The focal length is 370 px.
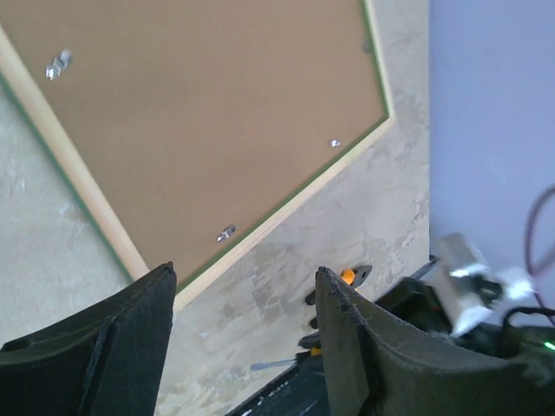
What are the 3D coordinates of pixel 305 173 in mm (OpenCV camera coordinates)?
(34, -42, 462)

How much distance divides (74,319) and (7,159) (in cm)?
21.8

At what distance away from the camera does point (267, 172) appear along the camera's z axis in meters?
0.417

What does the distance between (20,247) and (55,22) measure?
0.163m

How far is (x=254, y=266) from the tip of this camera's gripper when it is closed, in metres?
0.276

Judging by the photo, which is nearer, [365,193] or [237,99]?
[237,99]

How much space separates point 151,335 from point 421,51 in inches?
26.48

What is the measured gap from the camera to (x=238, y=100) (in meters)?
0.379

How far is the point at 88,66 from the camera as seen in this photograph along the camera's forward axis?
0.908ft

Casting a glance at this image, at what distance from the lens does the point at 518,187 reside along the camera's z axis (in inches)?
26.41

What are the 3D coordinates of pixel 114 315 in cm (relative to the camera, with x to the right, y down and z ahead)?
(-4.0, 2.7, 9.0)

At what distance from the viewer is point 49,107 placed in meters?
0.260

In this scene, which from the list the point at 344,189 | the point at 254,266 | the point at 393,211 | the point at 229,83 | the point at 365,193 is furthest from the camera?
the point at 393,211

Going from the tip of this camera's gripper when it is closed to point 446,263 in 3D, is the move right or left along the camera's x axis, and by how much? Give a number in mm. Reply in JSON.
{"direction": "right", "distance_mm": 146}

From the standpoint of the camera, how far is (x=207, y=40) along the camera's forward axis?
34.7 centimetres

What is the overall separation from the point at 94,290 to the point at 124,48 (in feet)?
0.648

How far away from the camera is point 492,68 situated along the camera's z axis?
655 millimetres

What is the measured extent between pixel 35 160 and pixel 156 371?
0.214m

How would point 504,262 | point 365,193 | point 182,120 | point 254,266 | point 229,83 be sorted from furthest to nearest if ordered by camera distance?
point 504,262 > point 365,193 > point 254,266 > point 229,83 > point 182,120

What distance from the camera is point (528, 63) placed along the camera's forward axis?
2.026 feet

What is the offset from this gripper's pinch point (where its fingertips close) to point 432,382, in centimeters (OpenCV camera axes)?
(3.2, -0.4, -10.0)

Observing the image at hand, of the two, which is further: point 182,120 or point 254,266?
point 254,266

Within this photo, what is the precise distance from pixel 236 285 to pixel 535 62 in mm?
598

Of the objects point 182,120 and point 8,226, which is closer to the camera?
point 8,226

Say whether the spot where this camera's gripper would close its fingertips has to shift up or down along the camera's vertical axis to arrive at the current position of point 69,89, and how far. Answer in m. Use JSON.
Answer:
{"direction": "up", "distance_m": 0.113}

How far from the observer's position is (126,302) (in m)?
0.099

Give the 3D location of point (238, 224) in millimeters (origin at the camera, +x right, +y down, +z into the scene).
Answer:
(-41, 17, 390)
